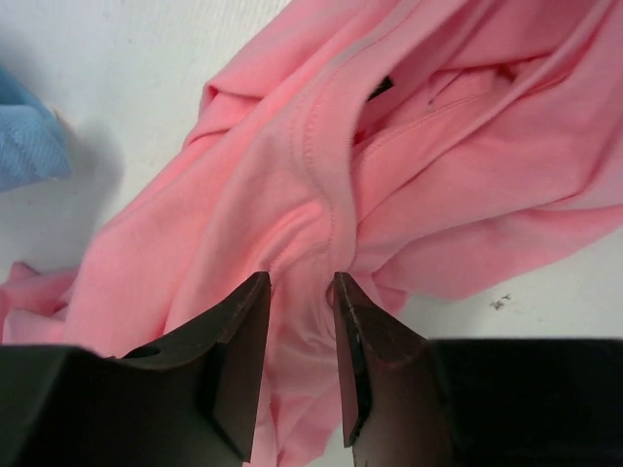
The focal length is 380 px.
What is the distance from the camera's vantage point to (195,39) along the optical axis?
7.23 inches

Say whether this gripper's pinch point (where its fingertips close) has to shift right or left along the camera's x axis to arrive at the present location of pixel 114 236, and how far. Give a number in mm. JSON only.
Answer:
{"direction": "left", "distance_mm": 80}

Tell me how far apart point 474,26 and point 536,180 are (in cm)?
5.5

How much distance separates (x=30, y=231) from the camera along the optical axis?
23.8 centimetres

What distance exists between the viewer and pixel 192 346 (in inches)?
3.03

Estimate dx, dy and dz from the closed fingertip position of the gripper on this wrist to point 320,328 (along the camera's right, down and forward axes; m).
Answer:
(0.009, 0.021, 0.009)

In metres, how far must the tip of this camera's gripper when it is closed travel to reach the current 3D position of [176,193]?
0.062

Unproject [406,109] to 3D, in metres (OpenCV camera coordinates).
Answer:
(0.035, -0.049, 0.143)

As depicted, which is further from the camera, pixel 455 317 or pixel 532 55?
pixel 455 317

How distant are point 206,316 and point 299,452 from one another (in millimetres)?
140

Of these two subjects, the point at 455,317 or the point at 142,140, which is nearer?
the point at 455,317

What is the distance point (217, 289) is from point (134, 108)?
0.373 feet

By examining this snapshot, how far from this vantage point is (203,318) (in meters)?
0.096

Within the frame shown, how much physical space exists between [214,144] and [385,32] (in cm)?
7.6

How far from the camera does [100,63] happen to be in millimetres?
200

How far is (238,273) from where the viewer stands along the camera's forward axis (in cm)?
15.9

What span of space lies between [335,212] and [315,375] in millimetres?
81

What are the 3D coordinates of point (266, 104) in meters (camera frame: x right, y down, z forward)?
(-0.018, -0.051, 0.143)

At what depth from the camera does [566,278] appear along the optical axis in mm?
164

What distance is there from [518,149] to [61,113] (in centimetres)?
23.2

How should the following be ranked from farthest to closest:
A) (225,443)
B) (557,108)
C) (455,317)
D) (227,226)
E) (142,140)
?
(142,140)
(455,317)
(227,226)
(557,108)
(225,443)

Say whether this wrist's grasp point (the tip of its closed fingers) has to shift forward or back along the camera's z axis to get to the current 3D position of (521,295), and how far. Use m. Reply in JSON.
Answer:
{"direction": "forward", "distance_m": 0.021}

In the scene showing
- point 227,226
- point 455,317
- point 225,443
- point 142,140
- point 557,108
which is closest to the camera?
point 225,443

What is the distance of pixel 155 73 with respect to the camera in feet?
0.634

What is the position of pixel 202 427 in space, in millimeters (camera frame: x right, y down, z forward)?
(-20, 33, 66)

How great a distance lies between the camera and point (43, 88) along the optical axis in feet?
0.698

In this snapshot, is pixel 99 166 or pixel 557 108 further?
pixel 99 166
